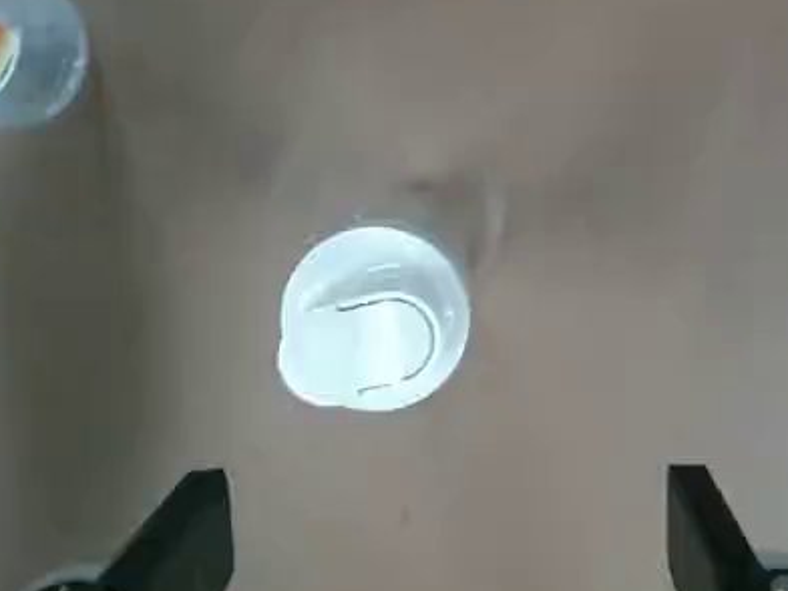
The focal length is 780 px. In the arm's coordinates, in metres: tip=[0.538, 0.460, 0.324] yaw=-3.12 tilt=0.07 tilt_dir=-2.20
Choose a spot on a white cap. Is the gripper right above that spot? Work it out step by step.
White cap: pixel (374, 320)
Going straight down, the gripper lands at: (460, 367)
Error right in the image ≈ -0.024 m
Error up in the image ≈ 0.019 m
Image right, in the arm's axes = (cos(yaw), sin(yaw)) = (cos(-3.12), sin(-3.12)) = (-1.000, -0.022)
Image up, in the arm's axes = (-sin(yaw), cos(yaw)) = (0.022, -1.000)
Move = error right × image right + error up × image up = -0.024 × (-1.000, -0.022) + 0.019 × (0.022, -1.000) = (0.024, -0.018) m
Goal = tip + move = (0.538, 0.460) + (0.024, -0.018) = (0.562, 0.442) m
Distance to move = √(0.024² + (-0.018)²) = 0.030 m
Lined up (within 0.02 m)? 0.030 ≥ 0.02, so no
